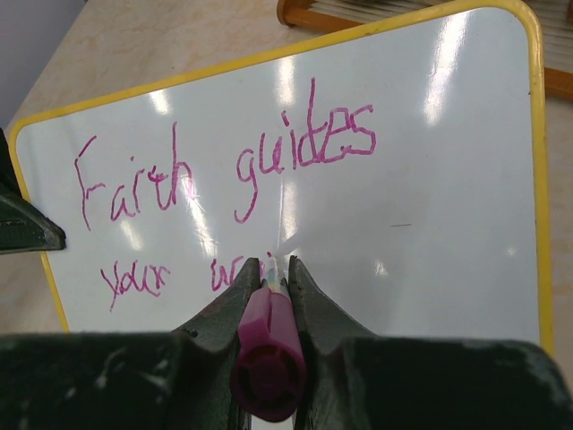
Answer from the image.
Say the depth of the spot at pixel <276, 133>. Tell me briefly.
I'd estimate 20.5 centimeters.

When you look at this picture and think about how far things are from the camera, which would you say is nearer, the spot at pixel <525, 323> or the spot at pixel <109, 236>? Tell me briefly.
Pretty sure it's the spot at pixel <525, 323>.

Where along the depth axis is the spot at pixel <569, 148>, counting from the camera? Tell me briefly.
I'd say 29.8 centimeters.

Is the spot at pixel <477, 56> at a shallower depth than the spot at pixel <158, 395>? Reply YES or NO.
NO

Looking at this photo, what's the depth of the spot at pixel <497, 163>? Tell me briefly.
About 17.5 centimeters.

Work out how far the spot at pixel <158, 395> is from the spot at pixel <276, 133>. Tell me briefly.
Best guess: 18.2 centimeters.

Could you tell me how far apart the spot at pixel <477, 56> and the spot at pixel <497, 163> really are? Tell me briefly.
About 5.3 centimeters, straight-line.

